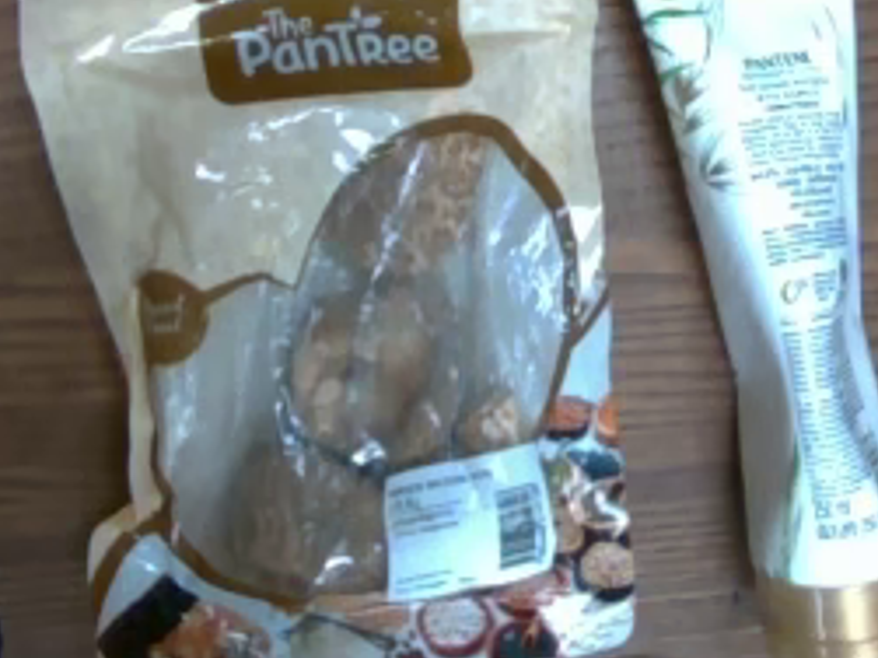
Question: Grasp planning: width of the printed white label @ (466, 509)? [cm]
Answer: 4.5 centimeters

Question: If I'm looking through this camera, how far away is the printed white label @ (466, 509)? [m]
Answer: 0.314 meters

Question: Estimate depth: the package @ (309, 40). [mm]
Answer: 297 millimeters

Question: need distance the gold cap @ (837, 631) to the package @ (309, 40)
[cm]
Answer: 21.4 centimeters

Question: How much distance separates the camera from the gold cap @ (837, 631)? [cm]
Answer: 31.0 centimeters

